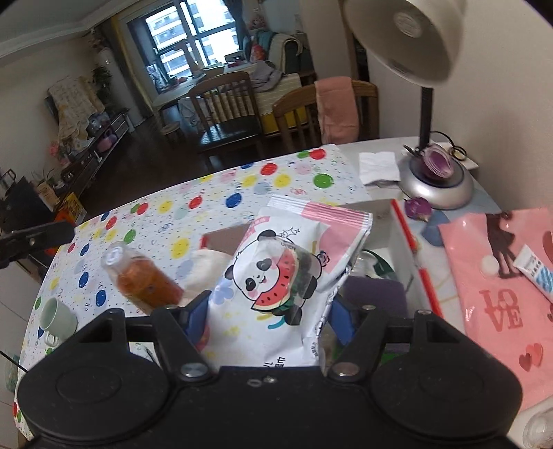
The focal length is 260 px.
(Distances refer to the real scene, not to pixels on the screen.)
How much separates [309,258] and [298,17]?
81.79 inches

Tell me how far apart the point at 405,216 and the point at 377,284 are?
21.9cm

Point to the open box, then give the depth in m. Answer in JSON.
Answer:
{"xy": [401, 249], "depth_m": 0.301}

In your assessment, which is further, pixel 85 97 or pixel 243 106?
pixel 85 97

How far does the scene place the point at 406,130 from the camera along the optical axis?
75.2 cm

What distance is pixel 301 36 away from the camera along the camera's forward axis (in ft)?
4.828

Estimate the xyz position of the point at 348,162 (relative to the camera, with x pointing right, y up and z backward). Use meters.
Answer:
(0.169, 0.162, -0.537)

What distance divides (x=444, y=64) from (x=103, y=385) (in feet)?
1.093

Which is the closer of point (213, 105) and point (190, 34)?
point (213, 105)

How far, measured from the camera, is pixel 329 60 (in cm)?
157.1

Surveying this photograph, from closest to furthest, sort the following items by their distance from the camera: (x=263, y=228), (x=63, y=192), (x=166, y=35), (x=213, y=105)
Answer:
(x=263, y=228), (x=213, y=105), (x=63, y=192), (x=166, y=35)

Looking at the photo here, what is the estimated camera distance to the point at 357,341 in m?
0.075

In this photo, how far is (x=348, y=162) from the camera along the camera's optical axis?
0.537 metres

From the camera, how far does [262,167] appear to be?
60.9cm

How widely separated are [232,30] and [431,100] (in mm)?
4543

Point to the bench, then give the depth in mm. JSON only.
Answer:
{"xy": [214, 207], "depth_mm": 556}

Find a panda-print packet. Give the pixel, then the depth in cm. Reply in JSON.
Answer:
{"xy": [277, 276], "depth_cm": 12.9}

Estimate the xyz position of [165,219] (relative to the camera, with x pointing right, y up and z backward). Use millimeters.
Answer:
(-255, 38, -581)

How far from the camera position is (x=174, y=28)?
10.362ft

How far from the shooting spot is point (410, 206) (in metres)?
0.401
